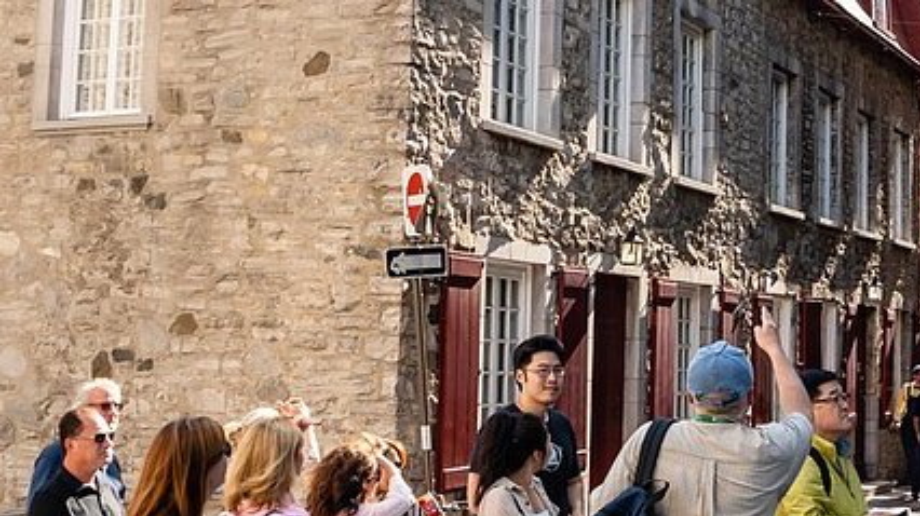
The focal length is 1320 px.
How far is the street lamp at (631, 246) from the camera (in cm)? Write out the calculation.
Edge pixels: (634, 227), (632, 266)
Physical span ~ 39.4 cm
Apparent span = sqrt((634 - 632)**2 + (266 - 227)**2) = 39 px
Depth = focal length * physical span / apparent span = 1320 * 39.4 / 39 = 1333.5 cm
